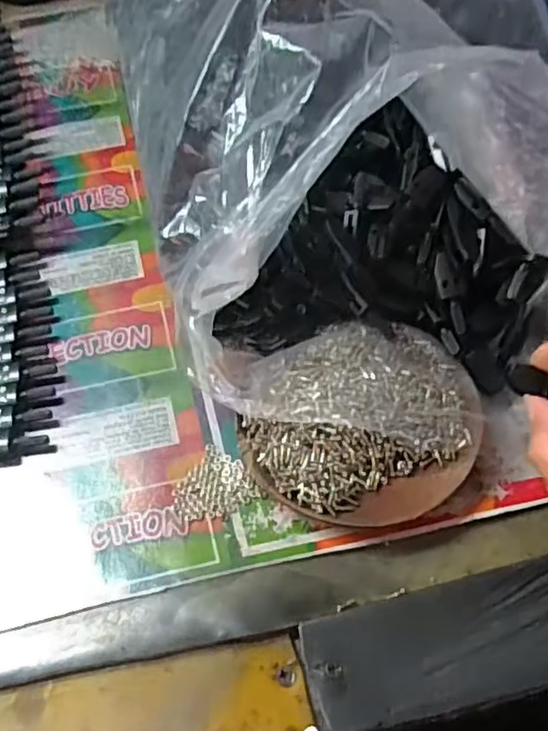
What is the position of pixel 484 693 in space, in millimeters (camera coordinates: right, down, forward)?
(86, 135, 240)

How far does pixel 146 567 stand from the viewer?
0.904 ft

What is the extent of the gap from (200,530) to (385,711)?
11.4 centimetres

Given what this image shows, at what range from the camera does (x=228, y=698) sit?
24.5 centimetres

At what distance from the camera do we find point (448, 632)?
0.255 meters

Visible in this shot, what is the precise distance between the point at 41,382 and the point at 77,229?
11.4cm

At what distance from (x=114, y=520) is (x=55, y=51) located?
36.6 centimetres

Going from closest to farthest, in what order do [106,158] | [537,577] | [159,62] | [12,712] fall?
[12,712] → [537,577] → [159,62] → [106,158]

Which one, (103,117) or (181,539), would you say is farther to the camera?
(103,117)

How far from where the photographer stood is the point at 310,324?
0.328 meters

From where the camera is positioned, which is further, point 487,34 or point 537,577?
point 487,34

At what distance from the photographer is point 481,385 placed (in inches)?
12.96

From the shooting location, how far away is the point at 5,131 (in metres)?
0.427

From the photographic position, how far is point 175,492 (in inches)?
11.81

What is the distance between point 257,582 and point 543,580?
126 mm

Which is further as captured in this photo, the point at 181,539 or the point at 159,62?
the point at 159,62

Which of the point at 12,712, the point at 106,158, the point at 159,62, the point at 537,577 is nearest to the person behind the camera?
the point at 12,712

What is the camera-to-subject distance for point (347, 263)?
12.94 inches

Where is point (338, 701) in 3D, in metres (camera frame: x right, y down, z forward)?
(0.027, 0.139, 0.238)

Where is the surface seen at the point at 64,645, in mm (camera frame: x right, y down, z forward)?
(-92, 123, 252)

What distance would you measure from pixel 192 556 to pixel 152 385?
0.100 meters

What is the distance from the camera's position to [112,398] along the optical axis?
333 millimetres

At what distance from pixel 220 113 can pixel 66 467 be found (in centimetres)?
18.0
